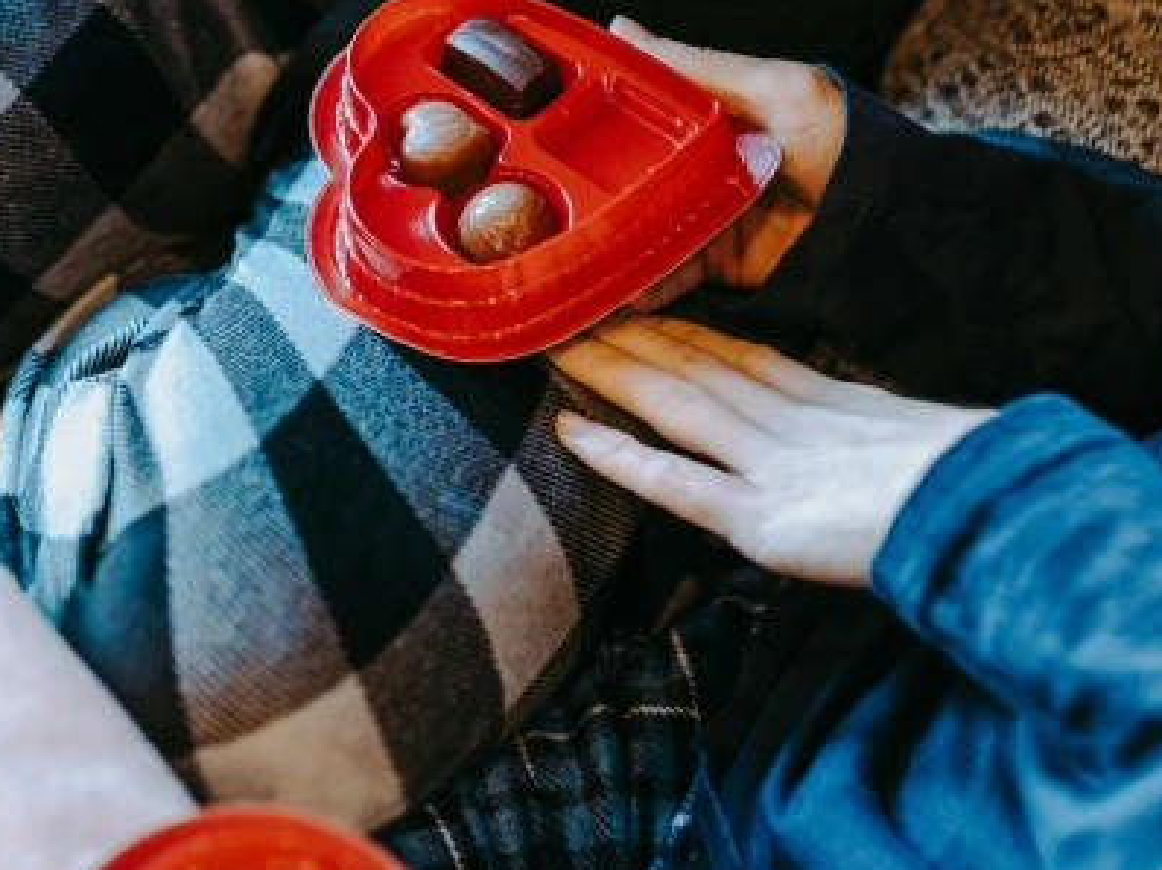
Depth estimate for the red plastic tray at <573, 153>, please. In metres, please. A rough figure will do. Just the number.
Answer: 0.95
